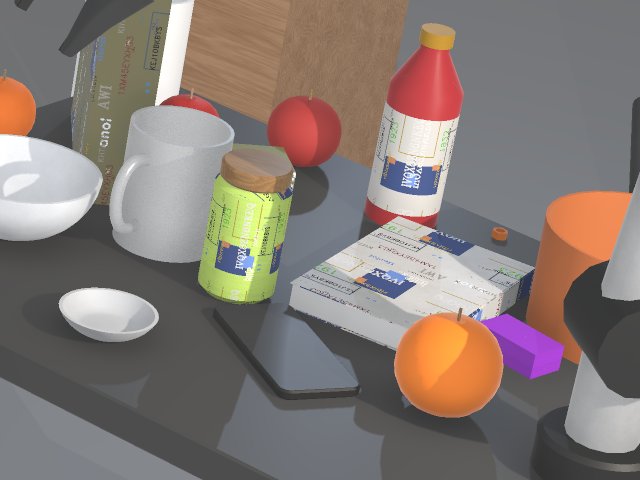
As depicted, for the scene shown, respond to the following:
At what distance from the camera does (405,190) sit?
2.518m

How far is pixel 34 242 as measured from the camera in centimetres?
237.7

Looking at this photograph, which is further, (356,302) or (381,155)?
(381,155)

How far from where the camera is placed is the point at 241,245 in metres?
2.310

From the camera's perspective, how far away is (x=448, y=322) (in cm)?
219.3

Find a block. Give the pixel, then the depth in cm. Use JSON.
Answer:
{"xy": [525, 347], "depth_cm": 230.7}

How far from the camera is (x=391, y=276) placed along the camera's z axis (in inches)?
93.91

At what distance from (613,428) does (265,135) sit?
662 mm

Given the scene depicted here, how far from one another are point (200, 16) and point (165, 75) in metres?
1.880

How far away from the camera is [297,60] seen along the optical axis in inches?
177.24

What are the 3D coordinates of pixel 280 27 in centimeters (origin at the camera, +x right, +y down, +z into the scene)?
(-6.1, -32.9, 444.0)

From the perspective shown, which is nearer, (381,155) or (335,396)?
(335,396)

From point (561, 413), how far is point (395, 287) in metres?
0.241

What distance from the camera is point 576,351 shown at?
92.29 inches

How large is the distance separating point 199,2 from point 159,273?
2.191 meters

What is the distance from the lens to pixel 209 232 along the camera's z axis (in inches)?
91.59

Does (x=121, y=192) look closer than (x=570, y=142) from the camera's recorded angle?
Yes

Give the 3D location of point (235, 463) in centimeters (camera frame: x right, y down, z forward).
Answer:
(-6.2, 16.3, 209.7)

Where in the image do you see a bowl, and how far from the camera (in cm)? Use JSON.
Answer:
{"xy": [108, 314], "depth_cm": 226.9}
